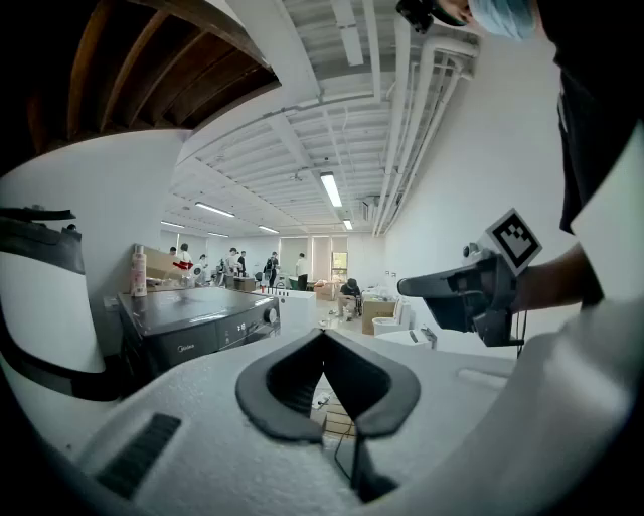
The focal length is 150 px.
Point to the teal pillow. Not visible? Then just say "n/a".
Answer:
n/a
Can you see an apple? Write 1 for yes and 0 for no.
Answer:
0
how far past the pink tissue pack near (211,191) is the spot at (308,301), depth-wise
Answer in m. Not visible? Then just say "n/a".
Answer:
n/a
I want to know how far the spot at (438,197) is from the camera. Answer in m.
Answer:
Around 1.51 m.
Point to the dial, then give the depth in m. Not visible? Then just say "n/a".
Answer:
(270,315), 0.63 m
